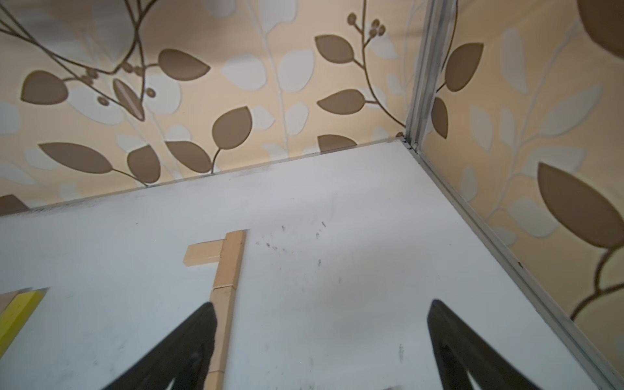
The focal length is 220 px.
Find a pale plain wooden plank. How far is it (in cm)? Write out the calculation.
Location: (204, 252)
Edge pixels: (184, 256), (221, 250)
Size in the image = sqrt((221 - 184)^2 + (256 - 250)^2) = 37 px
Actual size ≈ 6.0 cm
Distance = focal length * actual size / size in the image = 220 * 6.0 / 37 = 35.7 cm
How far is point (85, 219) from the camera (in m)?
0.46
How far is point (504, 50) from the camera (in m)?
0.31
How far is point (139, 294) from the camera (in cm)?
33.1
